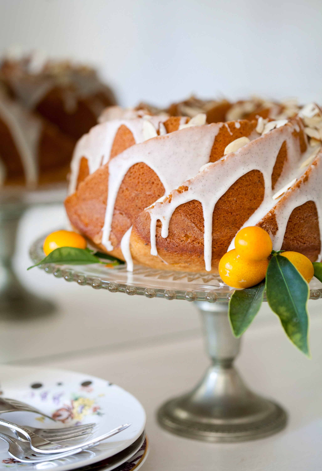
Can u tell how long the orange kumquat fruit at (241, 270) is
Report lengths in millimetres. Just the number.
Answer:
32
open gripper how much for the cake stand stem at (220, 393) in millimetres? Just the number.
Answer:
102
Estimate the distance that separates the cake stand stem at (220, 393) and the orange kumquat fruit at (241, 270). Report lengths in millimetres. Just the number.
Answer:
198
